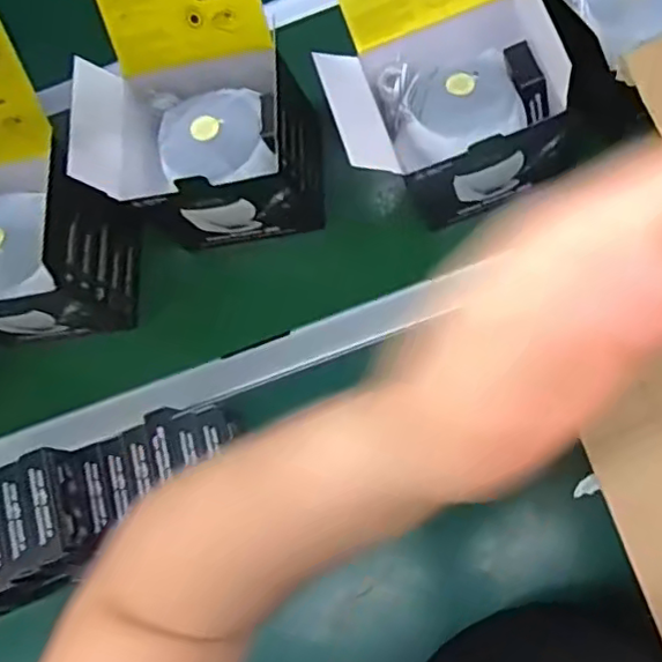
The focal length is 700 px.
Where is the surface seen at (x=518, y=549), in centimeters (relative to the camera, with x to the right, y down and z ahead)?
(20.3, 22.9, 71.3)

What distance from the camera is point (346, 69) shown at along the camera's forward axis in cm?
69.1

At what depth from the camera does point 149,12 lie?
2.518ft

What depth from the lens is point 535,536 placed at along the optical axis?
0.718m

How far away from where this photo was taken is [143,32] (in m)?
0.785

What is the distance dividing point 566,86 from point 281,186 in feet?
0.986

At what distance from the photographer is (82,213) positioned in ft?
2.535

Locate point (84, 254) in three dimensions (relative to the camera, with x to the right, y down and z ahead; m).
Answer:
(-0.237, -0.080, 0.795)

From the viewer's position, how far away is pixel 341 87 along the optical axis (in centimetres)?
68.3

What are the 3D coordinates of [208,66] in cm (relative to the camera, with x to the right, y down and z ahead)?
(-11.8, -28.6, 79.9)

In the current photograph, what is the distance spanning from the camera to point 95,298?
829 millimetres

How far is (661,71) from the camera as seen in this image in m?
0.480

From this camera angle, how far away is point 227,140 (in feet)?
2.506
